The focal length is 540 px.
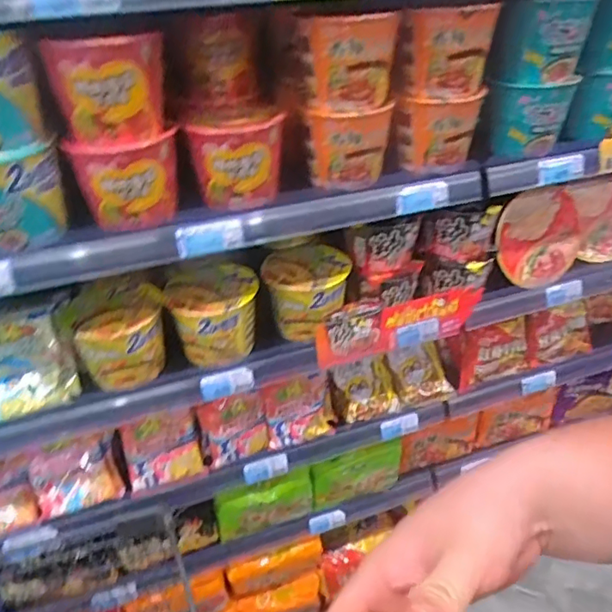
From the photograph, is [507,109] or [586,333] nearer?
[507,109]

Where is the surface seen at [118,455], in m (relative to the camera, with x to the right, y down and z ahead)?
(-0.321, 0.255, 0.924)

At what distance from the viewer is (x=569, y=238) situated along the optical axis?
97.1 centimetres

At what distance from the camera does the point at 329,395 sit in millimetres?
1012

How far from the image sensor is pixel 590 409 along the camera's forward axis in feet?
4.060

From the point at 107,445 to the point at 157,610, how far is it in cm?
39.6

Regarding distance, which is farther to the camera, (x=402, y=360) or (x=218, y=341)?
(x=402, y=360)

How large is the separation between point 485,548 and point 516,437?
1.031m

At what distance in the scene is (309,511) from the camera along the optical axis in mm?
1090

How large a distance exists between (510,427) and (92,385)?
2.862 ft

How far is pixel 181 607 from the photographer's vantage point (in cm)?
107.6

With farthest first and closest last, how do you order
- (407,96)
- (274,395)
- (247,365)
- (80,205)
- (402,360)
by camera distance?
(402,360) > (274,395) > (247,365) > (407,96) > (80,205)

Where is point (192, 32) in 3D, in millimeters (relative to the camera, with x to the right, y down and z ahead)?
(-149, -360, 710)

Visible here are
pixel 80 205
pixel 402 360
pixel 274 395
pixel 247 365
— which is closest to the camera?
pixel 80 205

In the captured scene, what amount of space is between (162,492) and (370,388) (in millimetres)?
409

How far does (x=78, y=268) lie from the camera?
0.661 metres

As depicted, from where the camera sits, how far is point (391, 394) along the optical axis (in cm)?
102.5

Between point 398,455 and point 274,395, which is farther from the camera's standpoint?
point 398,455

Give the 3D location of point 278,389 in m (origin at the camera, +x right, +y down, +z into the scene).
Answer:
(-0.047, 0.144, 0.929)

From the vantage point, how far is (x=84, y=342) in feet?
2.375

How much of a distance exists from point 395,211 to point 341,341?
23.2 centimetres

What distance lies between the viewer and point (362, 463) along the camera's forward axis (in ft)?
3.457

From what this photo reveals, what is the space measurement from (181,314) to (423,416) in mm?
531
